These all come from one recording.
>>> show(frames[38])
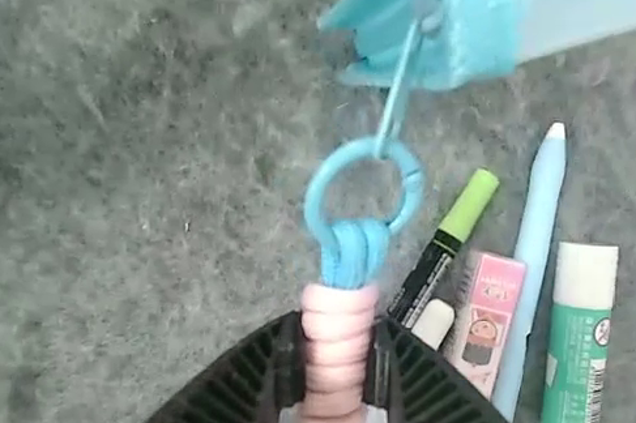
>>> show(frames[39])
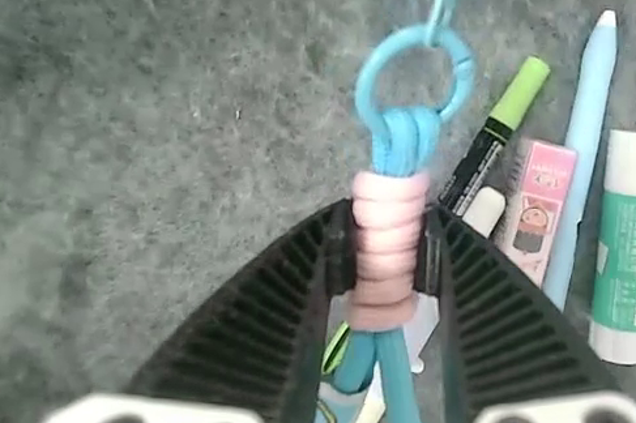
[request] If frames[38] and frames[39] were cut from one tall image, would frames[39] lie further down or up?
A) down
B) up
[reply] A)
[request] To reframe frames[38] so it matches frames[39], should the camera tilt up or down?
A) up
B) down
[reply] B)
